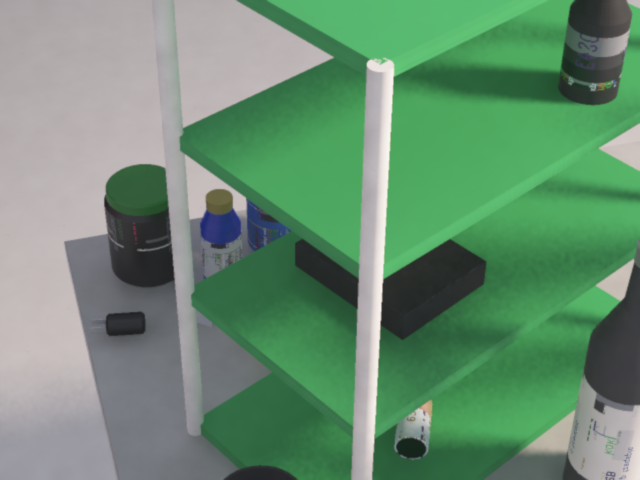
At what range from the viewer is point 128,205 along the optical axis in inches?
54.66

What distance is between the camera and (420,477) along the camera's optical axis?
1.231 meters

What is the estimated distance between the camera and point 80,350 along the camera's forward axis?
246.7cm

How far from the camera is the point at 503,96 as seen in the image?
1.112 metres

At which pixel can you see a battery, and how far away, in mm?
(414,433), 1231 mm

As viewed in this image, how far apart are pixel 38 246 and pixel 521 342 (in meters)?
1.566

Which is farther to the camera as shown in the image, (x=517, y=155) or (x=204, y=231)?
(x=204, y=231)

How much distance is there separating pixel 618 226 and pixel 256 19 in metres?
2.339

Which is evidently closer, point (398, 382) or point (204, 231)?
point (398, 382)

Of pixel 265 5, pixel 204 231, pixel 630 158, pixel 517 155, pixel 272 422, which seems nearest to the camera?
pixel 265 5

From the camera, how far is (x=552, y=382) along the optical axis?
133.2 cm

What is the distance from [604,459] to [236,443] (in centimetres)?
35.6

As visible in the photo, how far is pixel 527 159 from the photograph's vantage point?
1039 mm

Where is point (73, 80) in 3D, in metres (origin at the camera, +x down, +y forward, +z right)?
(-0.403, 3.221, -0.623)

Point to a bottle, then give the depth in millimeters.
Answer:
[220,232], 1404 millimeters

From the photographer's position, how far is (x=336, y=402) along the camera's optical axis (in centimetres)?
106.7

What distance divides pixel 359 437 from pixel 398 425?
8.94 inches

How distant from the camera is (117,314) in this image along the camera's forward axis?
1.397 metres

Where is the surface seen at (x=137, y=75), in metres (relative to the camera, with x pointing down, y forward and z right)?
(-0.419, 3.242, -0.464)
